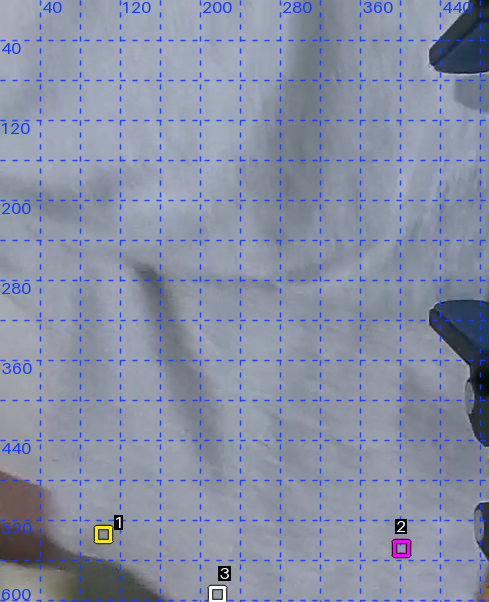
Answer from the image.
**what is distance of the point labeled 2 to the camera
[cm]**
18.7

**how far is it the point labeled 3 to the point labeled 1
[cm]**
6.2

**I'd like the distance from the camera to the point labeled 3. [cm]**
22.2

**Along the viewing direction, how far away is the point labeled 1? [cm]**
25.2

